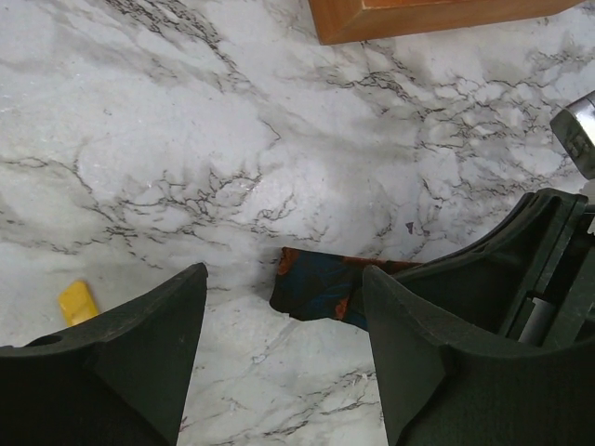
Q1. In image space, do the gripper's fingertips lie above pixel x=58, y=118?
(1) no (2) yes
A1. (1) no

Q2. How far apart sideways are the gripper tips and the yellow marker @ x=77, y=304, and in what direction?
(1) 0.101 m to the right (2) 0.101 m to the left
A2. (2) 0.101 m to the left

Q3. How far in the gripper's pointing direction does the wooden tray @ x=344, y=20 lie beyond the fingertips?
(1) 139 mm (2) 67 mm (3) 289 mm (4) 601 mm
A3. (1) 139 mm

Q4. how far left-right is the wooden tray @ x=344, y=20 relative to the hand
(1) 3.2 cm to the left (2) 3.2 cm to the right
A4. (2) 3.2 cm to the right

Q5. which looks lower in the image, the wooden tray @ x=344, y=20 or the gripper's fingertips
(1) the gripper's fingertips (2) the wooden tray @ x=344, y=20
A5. (1) the gripper's fingertips

